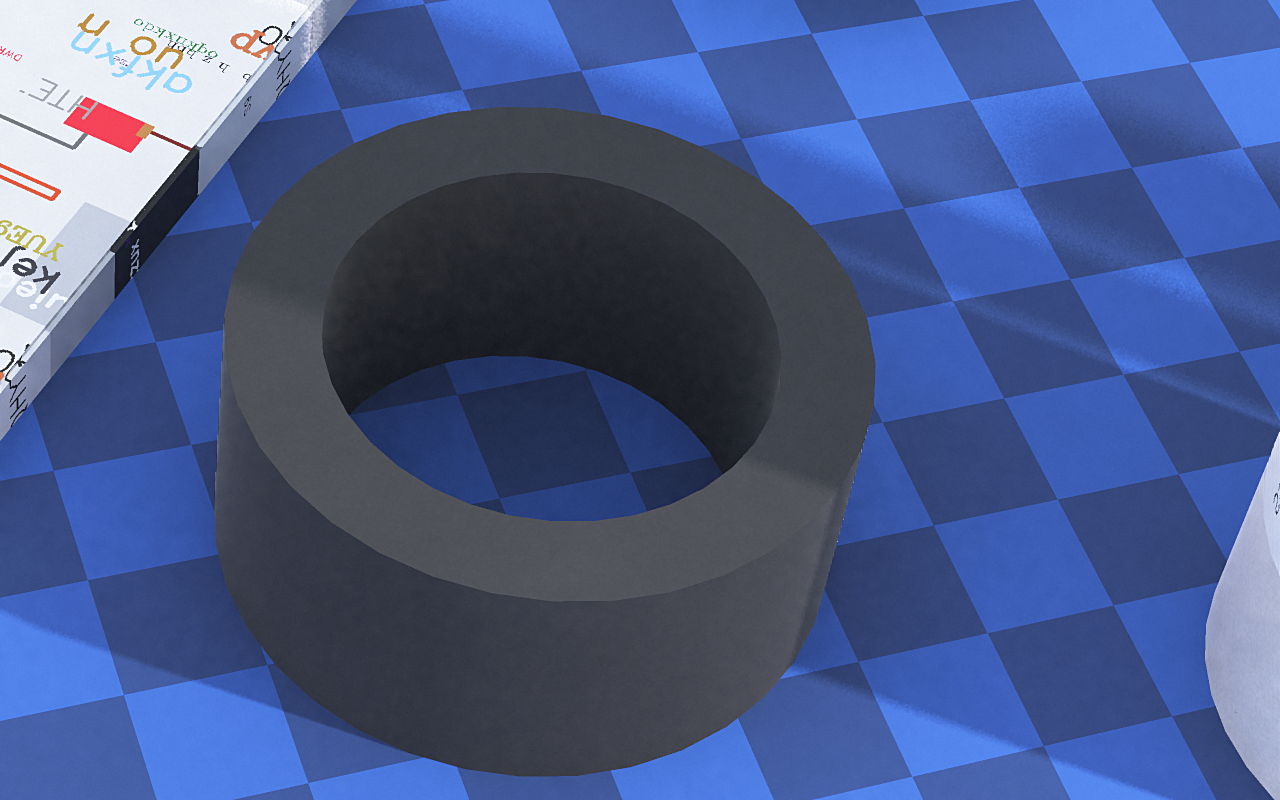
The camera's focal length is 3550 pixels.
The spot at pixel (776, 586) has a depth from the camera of 57 cm.
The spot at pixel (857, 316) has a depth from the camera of 60 cm.
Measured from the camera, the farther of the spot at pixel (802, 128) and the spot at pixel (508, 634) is the spot at pixel (802, 128).
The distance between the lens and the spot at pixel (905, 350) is 66 cm.
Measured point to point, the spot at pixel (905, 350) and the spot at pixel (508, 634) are 13 cm apart.
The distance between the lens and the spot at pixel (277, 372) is 57 cm.
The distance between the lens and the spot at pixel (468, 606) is 55 cm.
